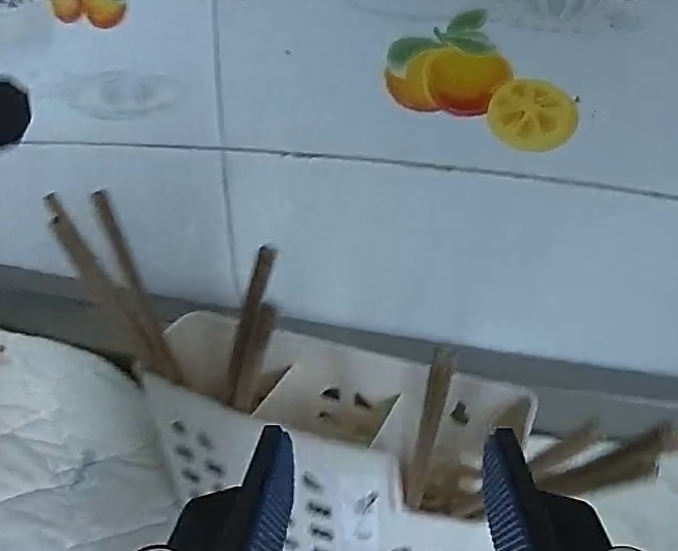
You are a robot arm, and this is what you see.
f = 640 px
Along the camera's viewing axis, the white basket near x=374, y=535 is twenty-nine centimetres out.
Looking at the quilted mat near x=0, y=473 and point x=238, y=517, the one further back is the quilted mat near x=0, y=473.
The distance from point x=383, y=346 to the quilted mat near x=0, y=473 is thirty-one centimetres.
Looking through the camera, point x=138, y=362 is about thirty-one centimetres away.
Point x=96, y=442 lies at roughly forty-six centimetres from the camera.
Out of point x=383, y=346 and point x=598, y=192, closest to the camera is point x=598, y=192.
